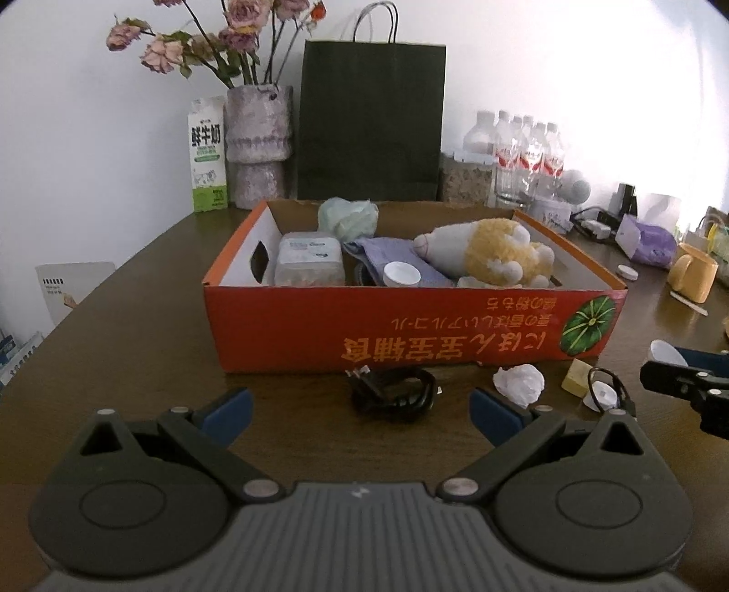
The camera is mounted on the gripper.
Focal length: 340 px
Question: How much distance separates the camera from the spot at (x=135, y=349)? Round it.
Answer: About 25 centimeters

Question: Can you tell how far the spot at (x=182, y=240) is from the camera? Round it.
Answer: About 48 centimeters

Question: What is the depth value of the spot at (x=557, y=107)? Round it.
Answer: About 59 centimeters

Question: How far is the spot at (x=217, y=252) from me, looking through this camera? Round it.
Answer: About 43 centimeters

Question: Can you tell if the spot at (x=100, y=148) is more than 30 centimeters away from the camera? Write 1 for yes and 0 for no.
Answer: 1

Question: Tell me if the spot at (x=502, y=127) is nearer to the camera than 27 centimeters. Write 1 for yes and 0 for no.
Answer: 0

